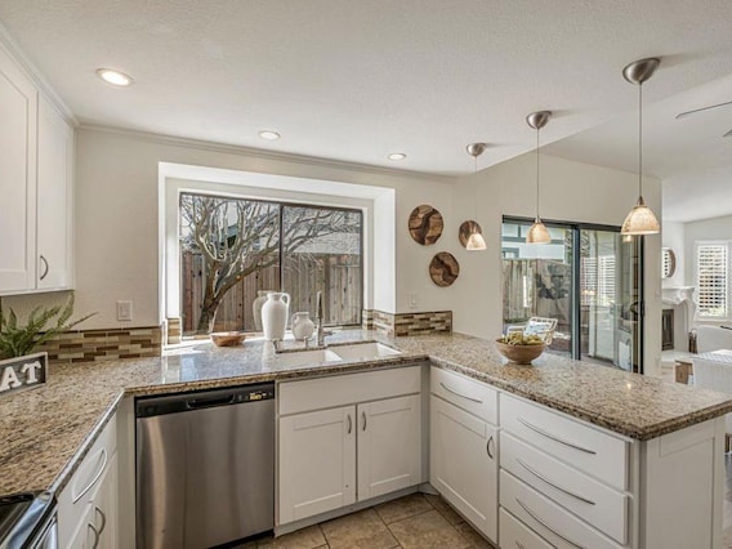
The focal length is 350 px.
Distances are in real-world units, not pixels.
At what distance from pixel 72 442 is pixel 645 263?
17.5 feet

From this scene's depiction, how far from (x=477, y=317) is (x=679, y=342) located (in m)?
5.93

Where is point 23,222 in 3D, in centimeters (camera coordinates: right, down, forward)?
(-143, -22, 149)

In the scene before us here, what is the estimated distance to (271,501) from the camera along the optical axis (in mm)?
1881

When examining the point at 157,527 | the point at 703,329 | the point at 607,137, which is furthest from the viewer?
the point at 703,329

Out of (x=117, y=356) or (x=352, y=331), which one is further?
(x=352, y=331)

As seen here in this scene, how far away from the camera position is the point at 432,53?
4.44 ft

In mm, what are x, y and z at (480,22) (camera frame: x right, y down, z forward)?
(389, -855, 1176)

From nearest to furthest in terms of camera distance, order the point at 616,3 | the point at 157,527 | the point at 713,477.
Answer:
1. the point at 616,3
2. the point at 713,477
3. the point at 157,527

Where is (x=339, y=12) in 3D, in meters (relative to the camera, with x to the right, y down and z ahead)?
(-0.08, -0.86, 1.14)

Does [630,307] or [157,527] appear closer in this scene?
[157,527]

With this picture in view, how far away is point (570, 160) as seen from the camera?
12.2 ft

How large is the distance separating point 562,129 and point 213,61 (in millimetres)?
1899

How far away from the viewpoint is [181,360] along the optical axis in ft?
7.04

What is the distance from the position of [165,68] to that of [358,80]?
2.65ft

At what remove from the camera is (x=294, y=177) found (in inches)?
103

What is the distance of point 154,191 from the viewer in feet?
7.22

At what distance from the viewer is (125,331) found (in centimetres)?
215

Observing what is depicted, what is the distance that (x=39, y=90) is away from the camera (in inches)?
62.2

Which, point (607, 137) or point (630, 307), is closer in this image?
point (607, 137)

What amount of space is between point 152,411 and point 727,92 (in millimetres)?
3855

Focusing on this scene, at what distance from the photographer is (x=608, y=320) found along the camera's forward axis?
13.4ft

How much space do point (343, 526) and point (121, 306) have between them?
72.6 inches
